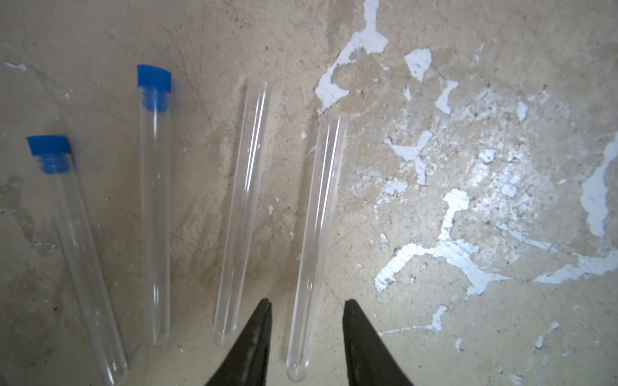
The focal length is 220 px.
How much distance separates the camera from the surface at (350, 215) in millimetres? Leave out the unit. 128
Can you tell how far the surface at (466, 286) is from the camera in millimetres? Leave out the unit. 127
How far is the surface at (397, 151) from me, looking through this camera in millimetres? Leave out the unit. 122
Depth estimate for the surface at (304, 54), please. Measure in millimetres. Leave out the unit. 121
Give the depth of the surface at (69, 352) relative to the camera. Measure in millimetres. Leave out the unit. 158
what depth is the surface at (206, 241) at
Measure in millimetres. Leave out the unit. 138
